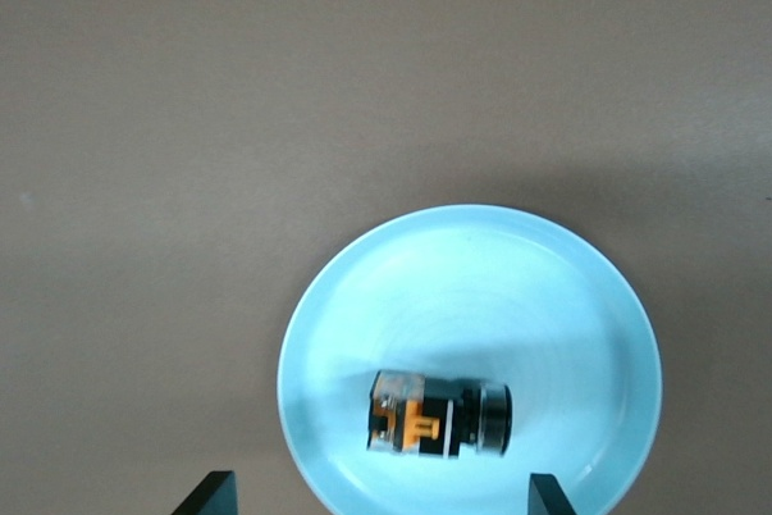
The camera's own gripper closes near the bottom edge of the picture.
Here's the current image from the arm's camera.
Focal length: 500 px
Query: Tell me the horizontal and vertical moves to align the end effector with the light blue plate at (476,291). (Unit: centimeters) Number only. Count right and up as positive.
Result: [4.1, 6.6]
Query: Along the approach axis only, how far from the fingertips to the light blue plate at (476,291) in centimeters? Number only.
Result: 8.3
